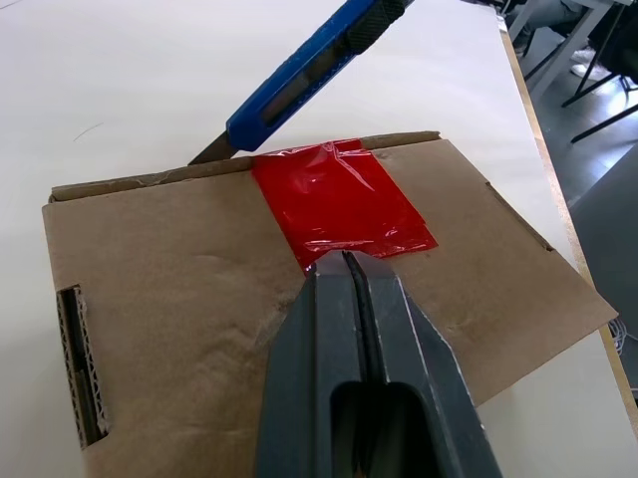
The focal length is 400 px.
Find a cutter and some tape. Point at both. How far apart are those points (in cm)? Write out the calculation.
Cutter: at (298, 84), depth ≈ 13.1 cm
Tape: at (339, 204), depth ≈ 13.3 cm
Difference in the image plane ≈ 4.2 cm
Depth difference = 13.3 − 13.1 = 0.2 cm
Distance = √(difference in the image plane² + depth difference²) = √(4.2² + 0.2²) = 4.2 cm
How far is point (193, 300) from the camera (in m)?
0.10
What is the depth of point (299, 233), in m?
0.12
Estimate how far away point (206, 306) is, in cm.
9.8
